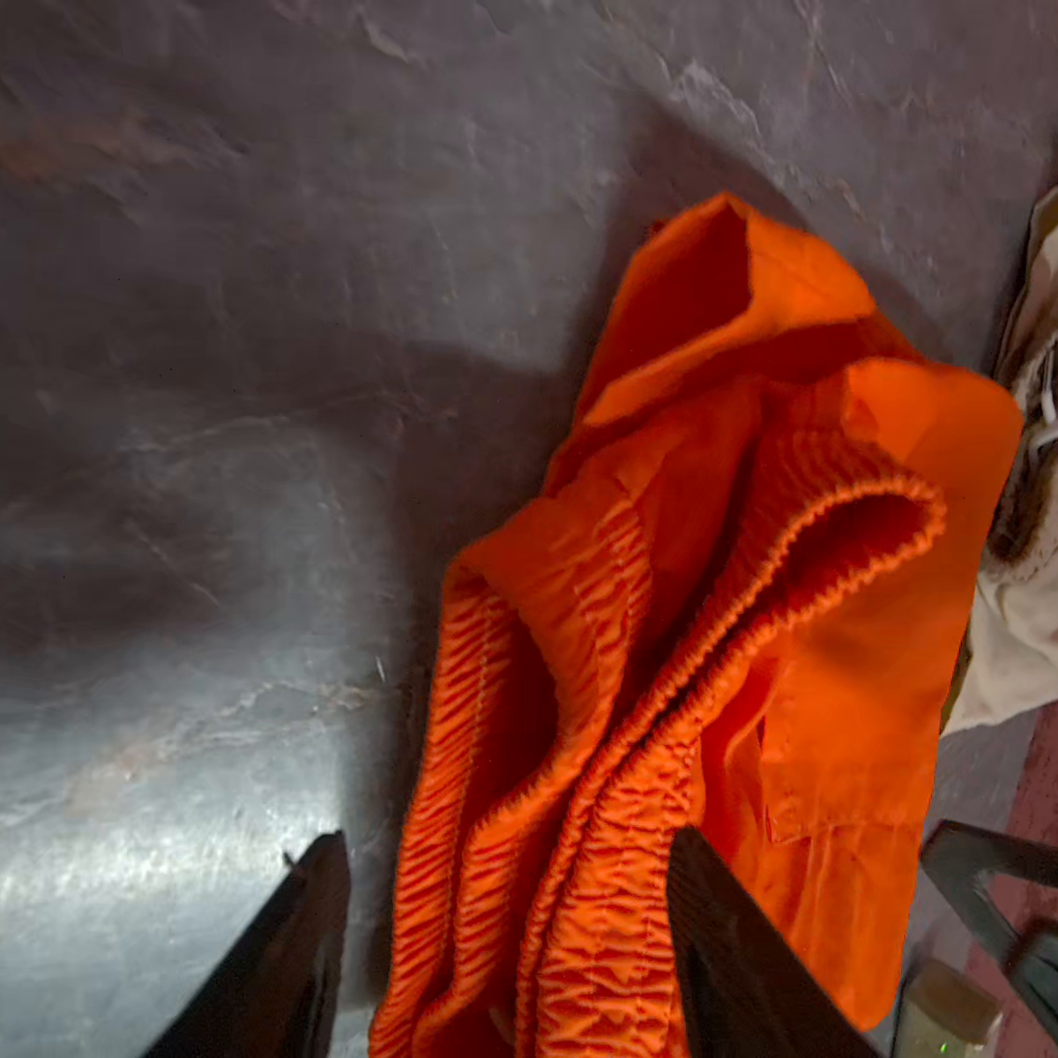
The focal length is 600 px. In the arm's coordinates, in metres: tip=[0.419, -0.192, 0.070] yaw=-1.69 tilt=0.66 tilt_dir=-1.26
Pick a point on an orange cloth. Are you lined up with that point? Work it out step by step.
Orange cloth: pixel (700, 633)
Spot straight below the gripper: (359, 710)
Gap right in the picture ~ 0.058 m
Gap up in the picture ~ 0.021 m
Picture right, in the arm's axes = (cos(yaw), sin(yaw)) = (cos(-1.69), sin(-1.69)) = (-0.119, -0.993)
Picture up, in the arm's axes = (-sin(yaw), cos(yaw)) = (0.993, -0.119)
Move = gap right * picture right + gap up * picture up = 0.058 * (-0.119, -0.993) + 0.021 * (0.993, -0.119) = (0.014, -0.060) m
New position = tip + move = (0.419, -0.192) + (0.014, -0.060) = (0.433, -0.252) m
Distance to move = sqrt(0.014**2 + (-0.060)**2) = 0.062 m
Lined up (within 0.02 m)? 0.062 >= 0.02, so no
